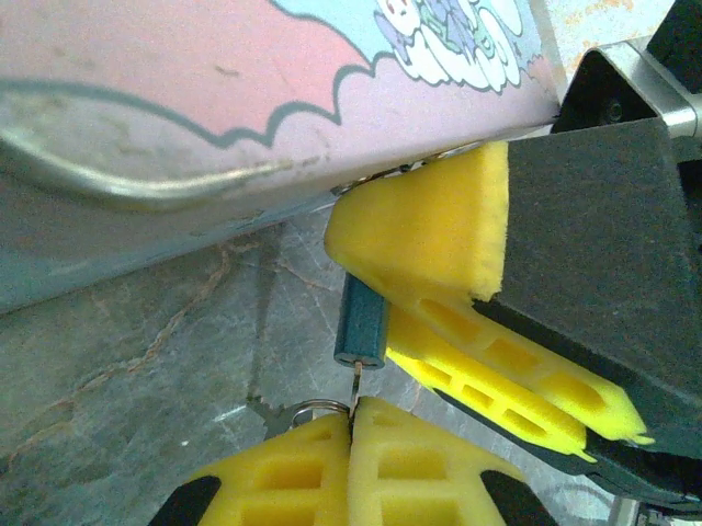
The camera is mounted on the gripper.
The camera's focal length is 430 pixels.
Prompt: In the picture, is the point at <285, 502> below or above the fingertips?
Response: Below

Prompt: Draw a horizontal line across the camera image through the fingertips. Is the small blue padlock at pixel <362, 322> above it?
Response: Yes

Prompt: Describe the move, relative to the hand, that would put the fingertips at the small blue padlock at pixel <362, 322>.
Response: Right 0.002 m, up 0.022 m, forward 0.006 m

